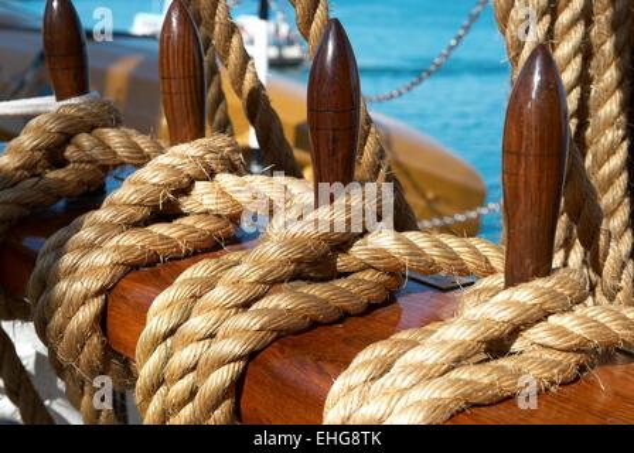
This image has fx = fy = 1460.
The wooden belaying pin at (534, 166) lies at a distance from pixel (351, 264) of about 0.178 metres.
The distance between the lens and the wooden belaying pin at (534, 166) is 0.977 metres.
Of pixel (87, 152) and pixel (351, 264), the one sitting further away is pixel (87, 152).
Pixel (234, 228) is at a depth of 1.231 metres.
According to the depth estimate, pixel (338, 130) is 1.080 metres from the camera.
